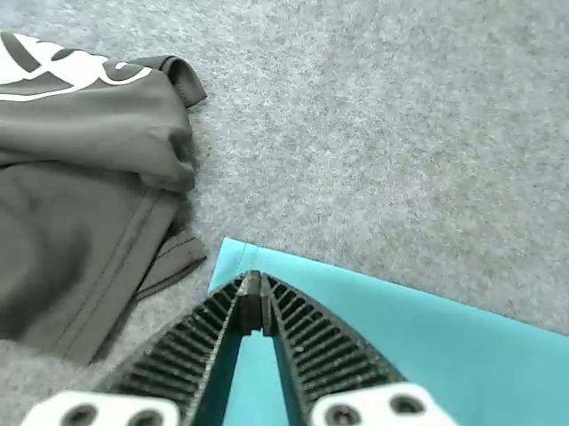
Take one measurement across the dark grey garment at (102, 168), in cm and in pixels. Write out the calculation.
Real size ~ 14.2 cm
Edges: (102, 57), (102, 342)
Apparent size = 342 - 57 = 285 px
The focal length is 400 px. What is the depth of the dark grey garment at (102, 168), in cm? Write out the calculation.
Distance = focal length * real size / apparent size = 400 * 14.2 / 285 = 19.9 cm
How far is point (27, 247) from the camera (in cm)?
18.2
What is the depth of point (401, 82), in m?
0.252
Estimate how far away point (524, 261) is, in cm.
23.7
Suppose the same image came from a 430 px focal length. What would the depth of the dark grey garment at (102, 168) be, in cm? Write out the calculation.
Distance = focal length * real size / apparent size = 430 * 14.2 / 285 = 21.4 cm
